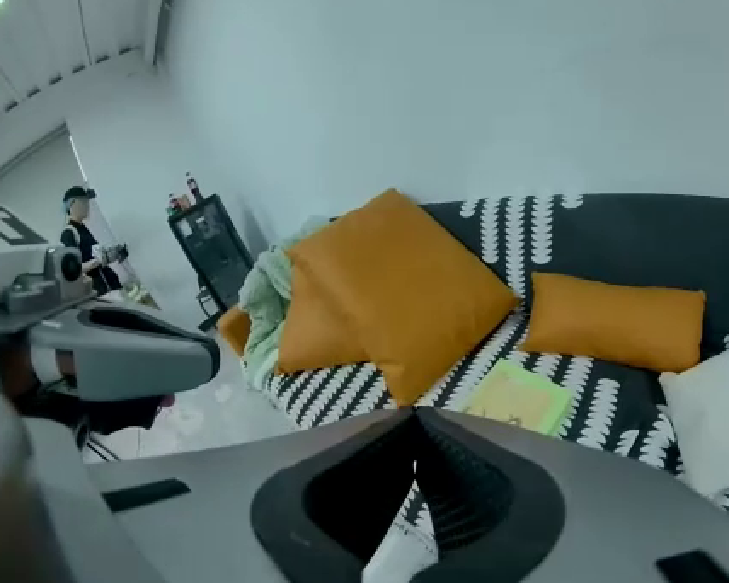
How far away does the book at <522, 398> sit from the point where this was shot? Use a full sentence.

As far as I can tell, the book at <522, 398> is 15.5 inches from the camera.

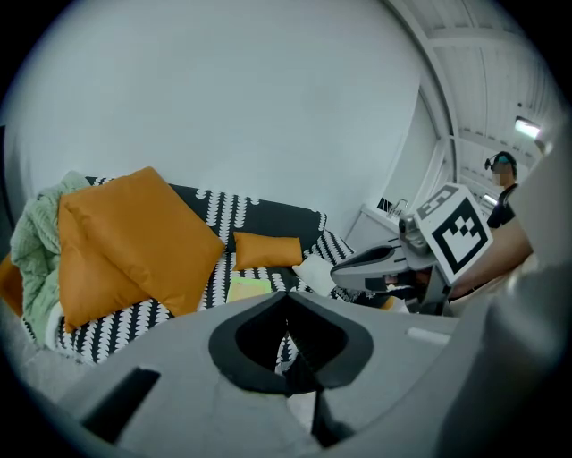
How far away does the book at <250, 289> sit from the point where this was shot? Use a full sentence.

As far as I can tell, the book at <250, 289> is 19.6 inches from the camera.

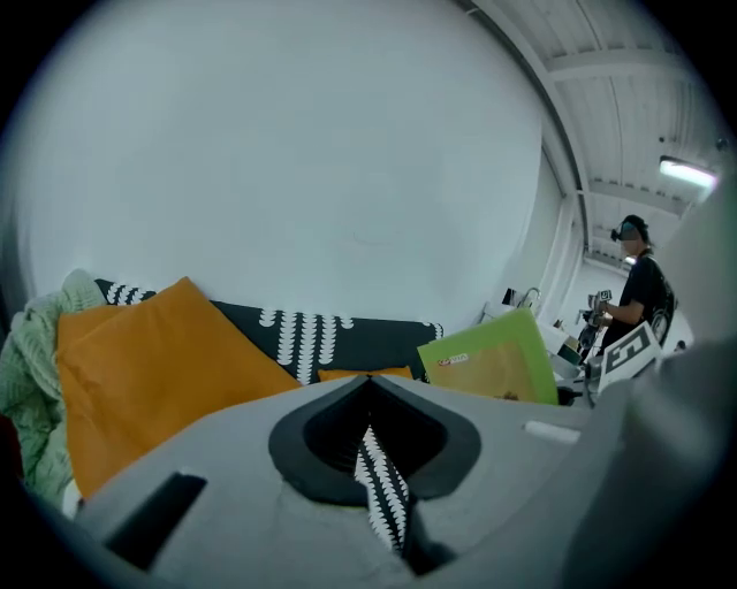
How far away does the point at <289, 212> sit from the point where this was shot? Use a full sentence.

As far as I can tell, the point at <289, 212> is 17.3 inches from the camera.

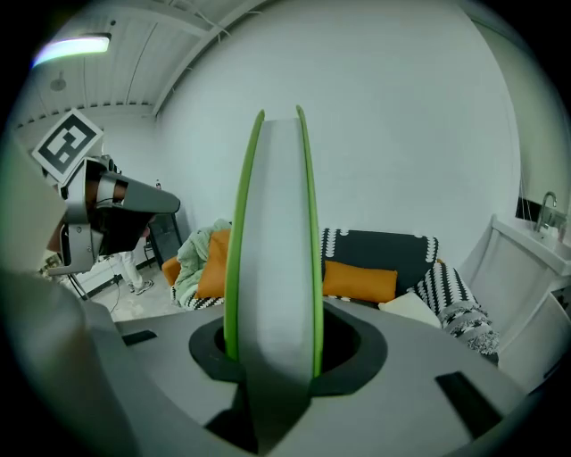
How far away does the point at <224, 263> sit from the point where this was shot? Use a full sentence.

As far as I can tell, the point at <224, 263> is 26.2 inches from the camera.

